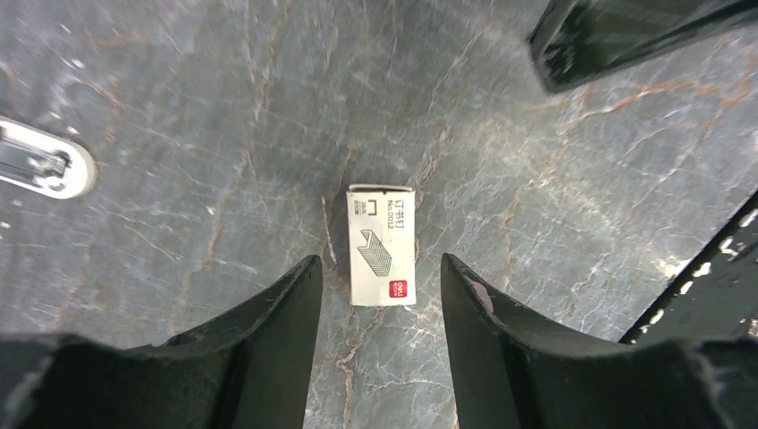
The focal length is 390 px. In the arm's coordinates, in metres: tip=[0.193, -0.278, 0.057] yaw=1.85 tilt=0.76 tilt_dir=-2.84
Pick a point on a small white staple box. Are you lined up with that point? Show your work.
Small white staple box: pixel (380, 203)
Where the gripper would land if it went straight down: (381, 248)
Gap right in the image: about 0.000 m
Gap up in the image: about 0.021 m
Image right, in the arm's axes = (cos(yaw), sin(yaw)) = (cos(1.85), sin(1.85)) = (-0.276, 0.961)
Image up, in the arm's axes = (-sin(yaw), cos(yaw)) = (-0.961, -0.276)
Move = gap right * image right + gap up * image up = 0.000 * (-0.276, 0.961) + 0.021 * (-0.961, -0.276) = (-0.020, -0.006) m
Goal = tip + move = (0.193, -0.278) + (-0.020, -0.006) = (0.173, -0.284) m
Length of the move = sqrt((-0.020)^2 + (-0.006)^2) = 0.021 m
Lined up (within 0.02 m)? 0.021 >= 0.02, so no
